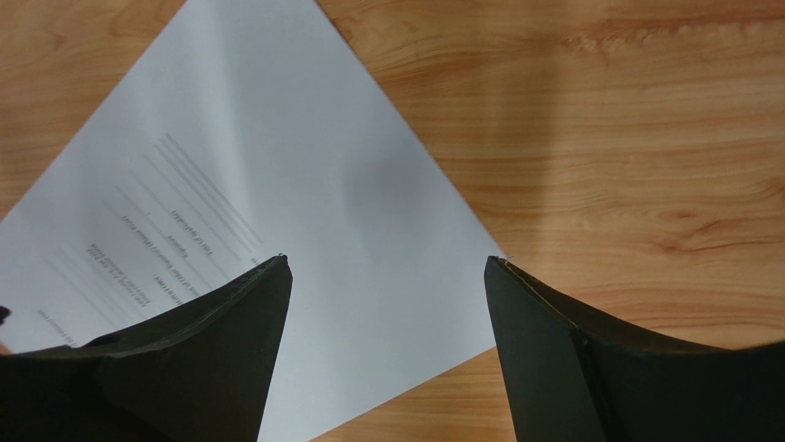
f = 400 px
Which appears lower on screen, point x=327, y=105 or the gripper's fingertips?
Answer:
the gripper's fingertips
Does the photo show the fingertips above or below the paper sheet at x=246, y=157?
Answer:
below
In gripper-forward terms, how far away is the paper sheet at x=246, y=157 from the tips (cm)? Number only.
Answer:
5.8
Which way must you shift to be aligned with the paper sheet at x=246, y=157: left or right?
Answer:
left
